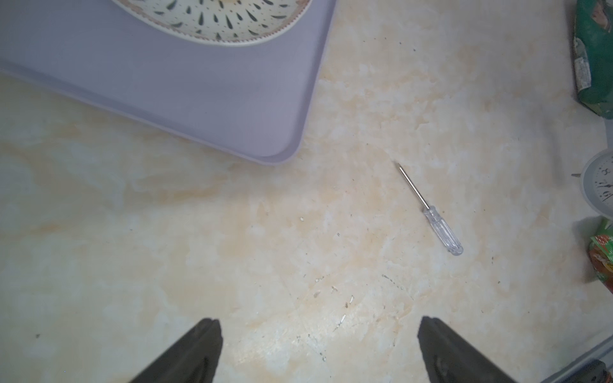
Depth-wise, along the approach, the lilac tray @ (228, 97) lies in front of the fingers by 15.6 cm.
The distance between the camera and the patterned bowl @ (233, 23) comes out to 19.7 cm.
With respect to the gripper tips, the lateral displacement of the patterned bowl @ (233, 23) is 7.3 cm left.
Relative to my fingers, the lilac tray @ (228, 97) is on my left.
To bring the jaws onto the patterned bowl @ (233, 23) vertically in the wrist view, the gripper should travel 13.6 cm up.
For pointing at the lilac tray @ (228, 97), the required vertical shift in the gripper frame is up.
